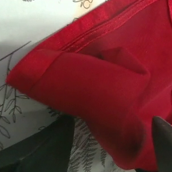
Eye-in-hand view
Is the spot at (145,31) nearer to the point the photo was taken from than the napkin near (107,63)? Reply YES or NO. NO
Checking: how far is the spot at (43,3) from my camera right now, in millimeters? It's roughly 115 millimeters from the lens.
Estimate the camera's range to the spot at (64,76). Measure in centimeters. It's 11.3 centimeters away.
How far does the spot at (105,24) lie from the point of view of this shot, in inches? About 5.6 inches from the camera.
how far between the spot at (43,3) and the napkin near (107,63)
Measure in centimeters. About 4.4 centimeters.
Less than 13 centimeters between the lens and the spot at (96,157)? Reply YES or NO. NO
